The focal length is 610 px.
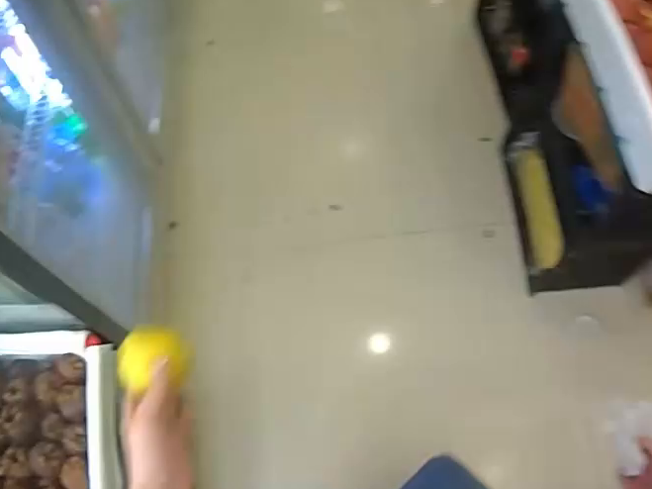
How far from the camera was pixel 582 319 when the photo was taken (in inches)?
57.94

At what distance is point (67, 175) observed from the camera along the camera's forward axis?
4.182ft

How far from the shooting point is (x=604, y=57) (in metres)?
0.903

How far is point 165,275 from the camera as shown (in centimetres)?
149.2

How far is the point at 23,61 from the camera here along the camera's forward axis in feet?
3.480

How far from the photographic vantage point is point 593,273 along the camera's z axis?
4.523 feet

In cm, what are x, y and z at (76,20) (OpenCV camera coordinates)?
(-46.5, -41.3, 100.7)

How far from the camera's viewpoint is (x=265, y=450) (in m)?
1.412

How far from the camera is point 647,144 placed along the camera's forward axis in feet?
2.693

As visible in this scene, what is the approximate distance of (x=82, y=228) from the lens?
132.8cm
